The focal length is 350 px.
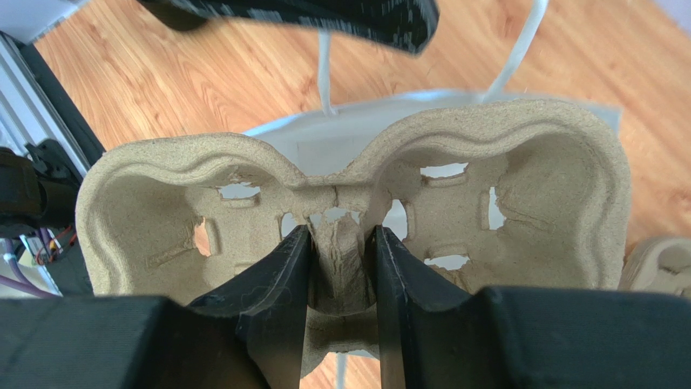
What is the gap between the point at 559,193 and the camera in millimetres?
135

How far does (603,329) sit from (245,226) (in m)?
0.143

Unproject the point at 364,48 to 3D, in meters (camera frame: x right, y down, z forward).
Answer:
(0.032, -0.198, 0.478)

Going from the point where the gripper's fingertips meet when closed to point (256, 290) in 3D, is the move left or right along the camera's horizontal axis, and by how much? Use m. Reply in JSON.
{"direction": "left", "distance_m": 0.019}

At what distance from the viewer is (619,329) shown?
0.104 feet

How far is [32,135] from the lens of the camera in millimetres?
503

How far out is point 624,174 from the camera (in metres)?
0.120

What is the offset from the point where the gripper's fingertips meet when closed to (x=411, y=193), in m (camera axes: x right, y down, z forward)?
(0.032, -0.017, 0.005)

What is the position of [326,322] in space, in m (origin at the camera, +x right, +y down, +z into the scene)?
(-0.005, 0.047, 0.127)

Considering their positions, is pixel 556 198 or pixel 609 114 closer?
pixel 556 198

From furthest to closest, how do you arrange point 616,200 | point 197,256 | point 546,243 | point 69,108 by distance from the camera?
point 69,108 > point 197,256 > point 546,243 > point 616,200

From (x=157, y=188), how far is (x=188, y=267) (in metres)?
0.041

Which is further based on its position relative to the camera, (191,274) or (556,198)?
(191,274)

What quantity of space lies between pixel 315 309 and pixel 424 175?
0.072 meters

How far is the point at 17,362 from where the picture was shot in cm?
3.1

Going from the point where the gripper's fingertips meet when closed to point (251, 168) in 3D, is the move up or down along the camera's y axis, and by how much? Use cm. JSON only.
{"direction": "up", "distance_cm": 2.6}

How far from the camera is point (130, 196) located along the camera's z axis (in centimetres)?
13.7

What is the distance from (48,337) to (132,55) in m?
0.590

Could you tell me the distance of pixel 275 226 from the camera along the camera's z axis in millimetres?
155

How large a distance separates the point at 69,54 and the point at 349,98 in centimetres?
42.5

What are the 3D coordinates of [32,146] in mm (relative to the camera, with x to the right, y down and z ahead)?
(-425, -64, 474)

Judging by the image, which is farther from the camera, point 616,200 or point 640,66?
point 640,66

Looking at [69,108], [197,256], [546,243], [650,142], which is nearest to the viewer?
[546,243]

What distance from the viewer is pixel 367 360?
43.3 centimetres

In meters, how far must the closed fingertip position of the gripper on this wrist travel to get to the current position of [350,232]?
0.033

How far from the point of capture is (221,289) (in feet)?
0.268

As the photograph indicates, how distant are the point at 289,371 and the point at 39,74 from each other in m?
0.675
